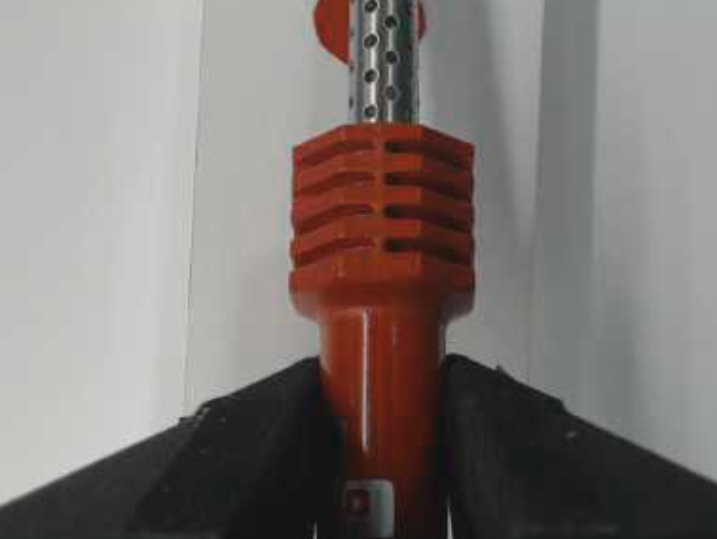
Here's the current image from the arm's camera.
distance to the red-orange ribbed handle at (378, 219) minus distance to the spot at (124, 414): -6.4 cm
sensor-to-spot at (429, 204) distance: 14.8 cm
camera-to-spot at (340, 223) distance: 14.7 cm
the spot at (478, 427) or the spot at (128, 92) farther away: the spot at (128, 92)
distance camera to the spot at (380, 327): 14.6 cm
